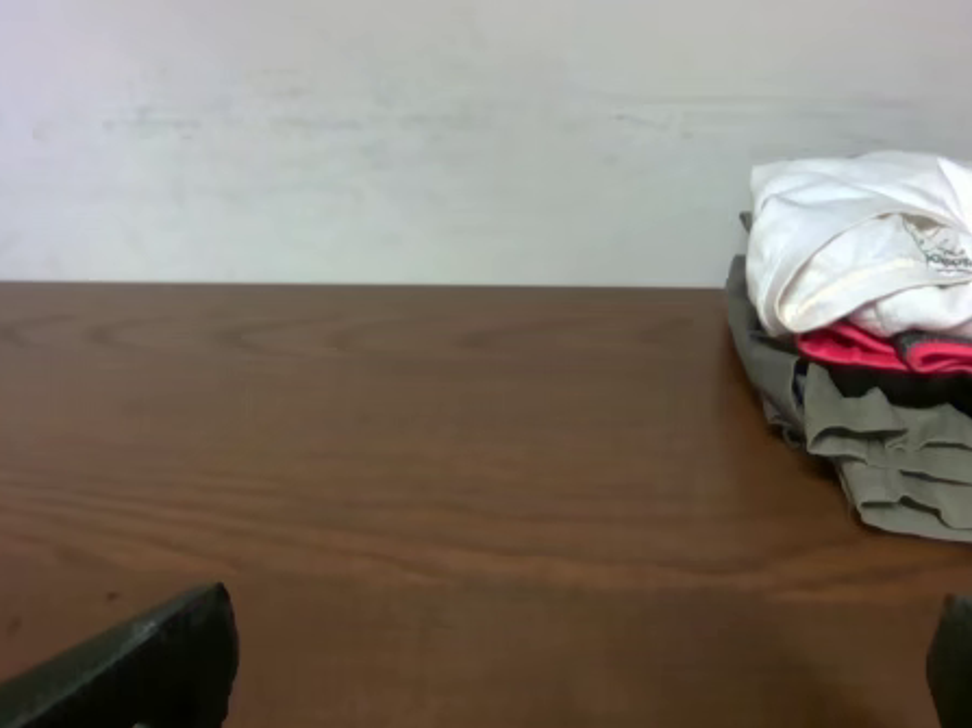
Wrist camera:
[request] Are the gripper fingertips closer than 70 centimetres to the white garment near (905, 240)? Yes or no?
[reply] Yes.
